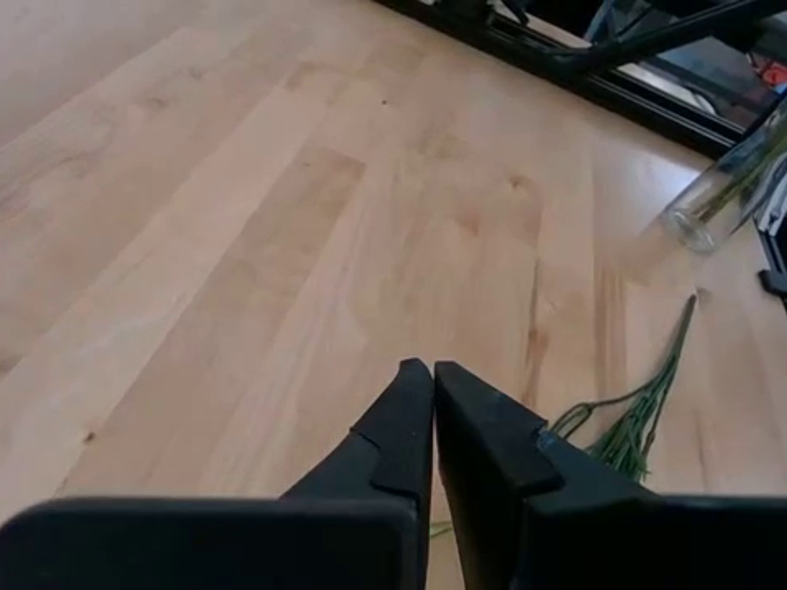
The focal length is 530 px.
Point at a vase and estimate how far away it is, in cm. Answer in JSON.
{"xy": [723, 197], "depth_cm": 44.8}
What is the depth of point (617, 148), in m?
0.53
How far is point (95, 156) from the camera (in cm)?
31.5
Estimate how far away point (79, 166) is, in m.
0.31
